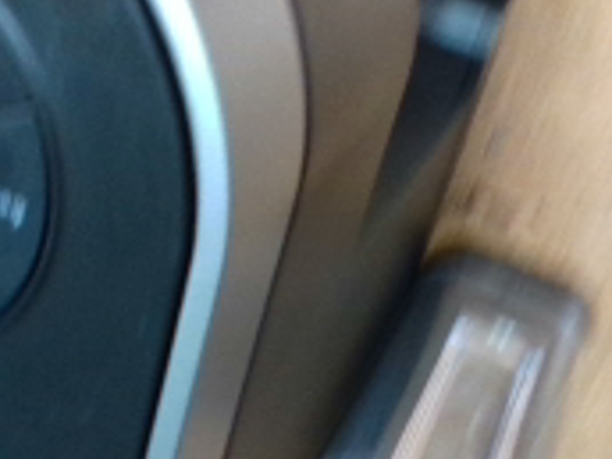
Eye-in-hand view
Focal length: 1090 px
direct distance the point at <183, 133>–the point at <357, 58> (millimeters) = 64
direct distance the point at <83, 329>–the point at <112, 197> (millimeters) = 23
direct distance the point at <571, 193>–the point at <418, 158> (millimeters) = 124
